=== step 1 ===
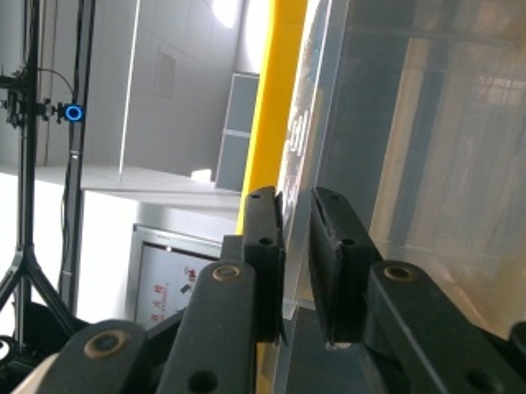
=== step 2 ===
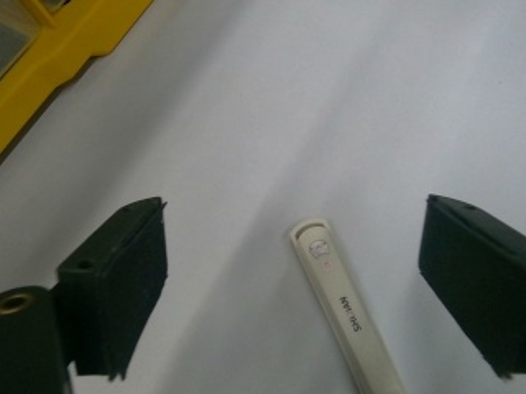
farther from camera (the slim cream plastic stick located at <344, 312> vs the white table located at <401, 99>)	The white table.
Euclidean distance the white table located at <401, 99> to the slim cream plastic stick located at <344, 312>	0.10 metres.
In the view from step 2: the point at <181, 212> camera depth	0.15 metres.
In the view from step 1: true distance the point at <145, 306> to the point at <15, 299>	0.51 metres.
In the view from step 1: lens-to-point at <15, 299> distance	1.37 metres.
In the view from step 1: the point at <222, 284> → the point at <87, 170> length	2.18 metres.
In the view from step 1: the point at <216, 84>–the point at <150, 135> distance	0.84 metres.
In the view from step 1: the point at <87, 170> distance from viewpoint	2.00 metres.
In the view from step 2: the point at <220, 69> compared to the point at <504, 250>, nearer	The point at <504, 250>.
